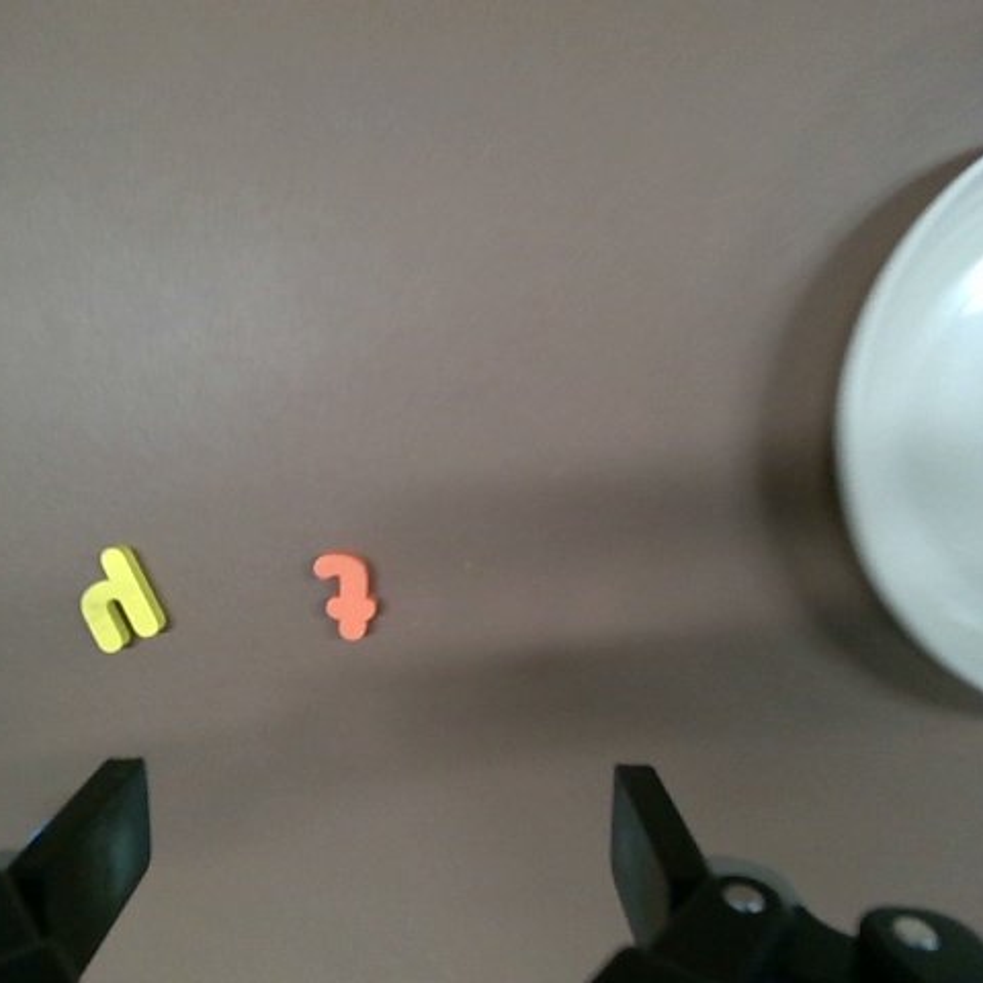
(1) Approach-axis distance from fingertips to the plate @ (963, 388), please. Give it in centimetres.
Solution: About 10.3 cm.
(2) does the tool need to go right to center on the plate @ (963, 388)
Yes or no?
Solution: Yes.
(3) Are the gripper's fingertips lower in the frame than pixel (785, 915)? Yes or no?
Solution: No.
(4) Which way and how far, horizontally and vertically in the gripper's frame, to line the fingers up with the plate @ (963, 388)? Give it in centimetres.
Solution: 18.4 cm to the right; 8.3 cm up.
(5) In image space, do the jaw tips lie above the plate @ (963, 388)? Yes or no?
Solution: No.
